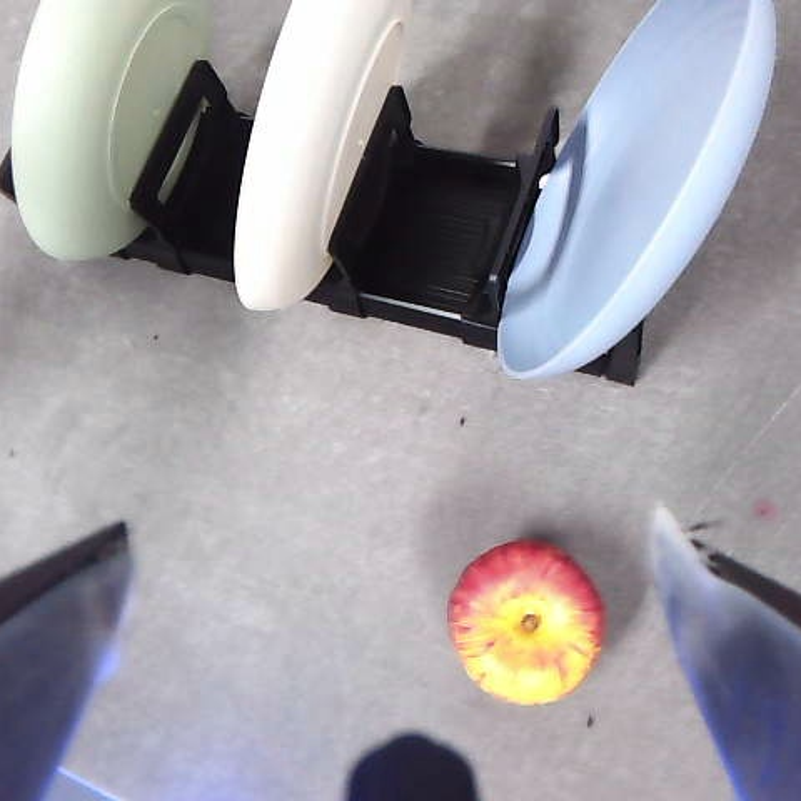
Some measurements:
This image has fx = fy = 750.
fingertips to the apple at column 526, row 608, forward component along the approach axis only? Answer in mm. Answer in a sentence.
The approach depth from the fingertips to the apple at column 526, row 608 is about 158 millimetres.
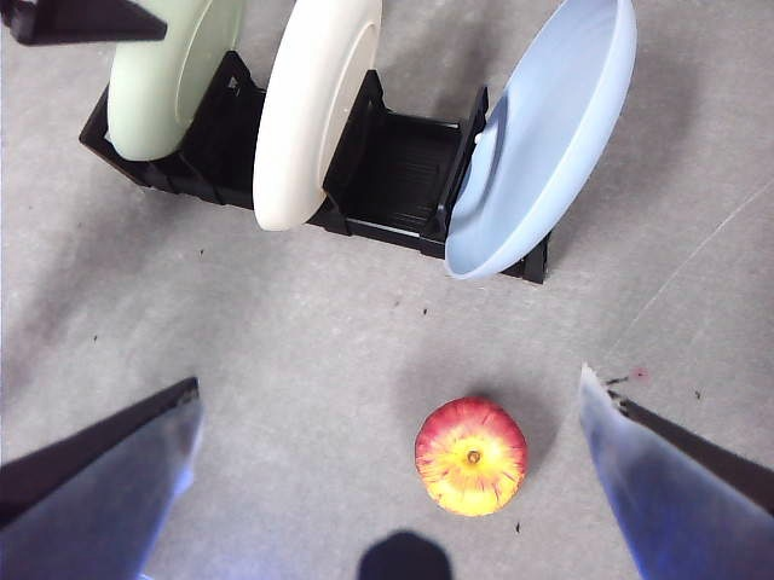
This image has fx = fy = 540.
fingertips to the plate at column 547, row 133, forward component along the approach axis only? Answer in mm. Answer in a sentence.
The approach depth from the fingertips to the plate at column 547, row 133 is about 245 millimetres.
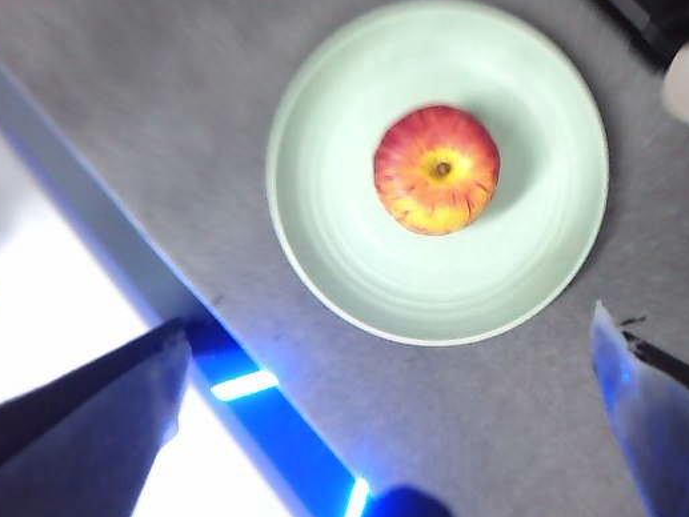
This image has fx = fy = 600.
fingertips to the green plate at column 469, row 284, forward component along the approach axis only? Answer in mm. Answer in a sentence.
The approach depth from the fingertips to the green plate at column 469, row 284 is about 210 millimetres.
